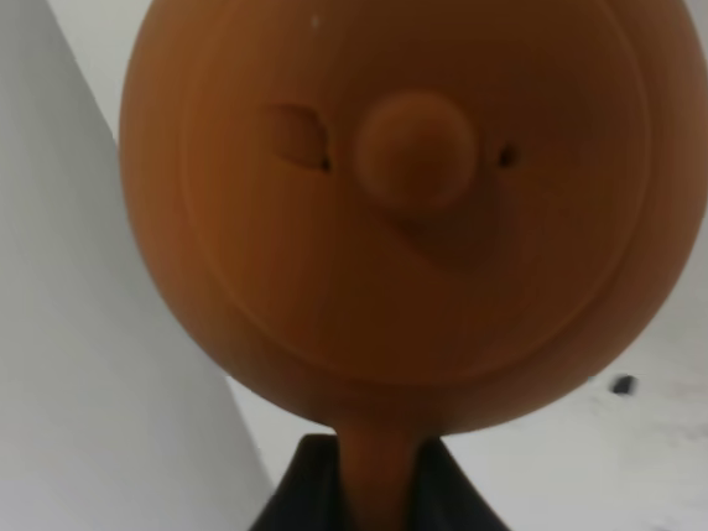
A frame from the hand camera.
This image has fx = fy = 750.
estimated depth of pixel (170, 406) = 43.4 cm
farther of pixel (618, 451) and pixel (31, 473) = Pixel (31, 473)
pixel (634, 380) depth from viewpoint = 23.5 cm
real distance pixel (634, 380) to pixel (618, 451) = 3.0 cm
pixel (58, 433) z distance from camera = 40.6 cm
pixel (29, 319) z distance from camera = 38.9 cm
